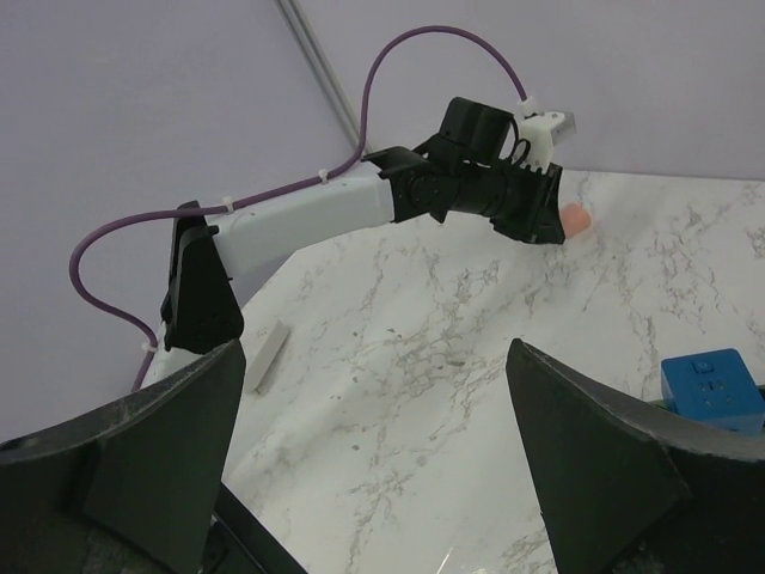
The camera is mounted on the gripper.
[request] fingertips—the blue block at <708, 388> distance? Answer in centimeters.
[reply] 36.3
